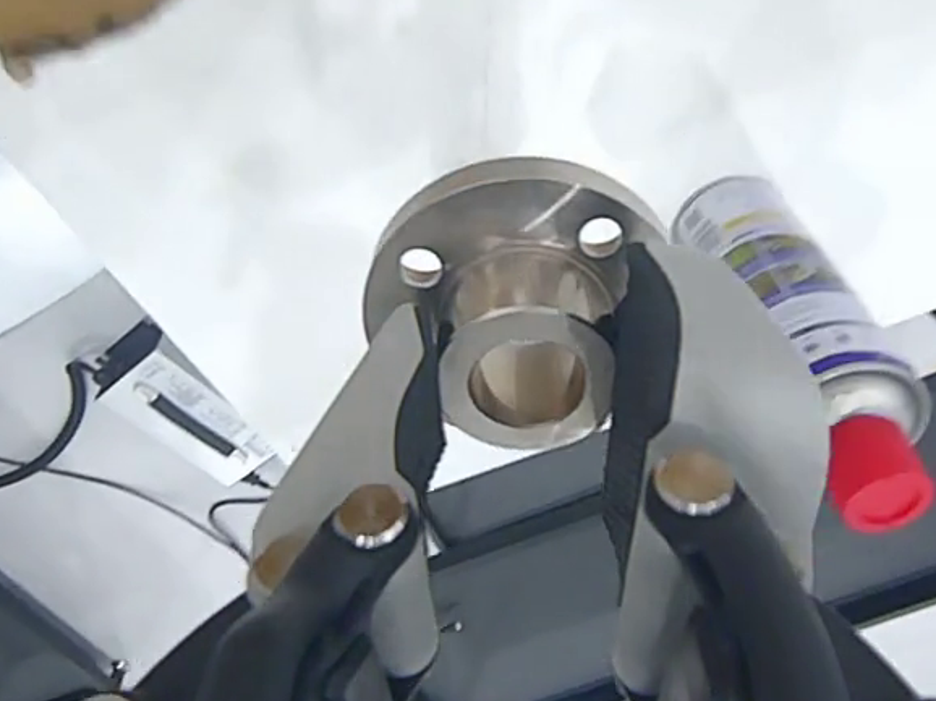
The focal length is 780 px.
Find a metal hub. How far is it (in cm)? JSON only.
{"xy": [515, 250], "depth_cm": 12.8}
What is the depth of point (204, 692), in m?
0.071
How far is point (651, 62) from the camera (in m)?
0.363
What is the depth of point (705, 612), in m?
0.079
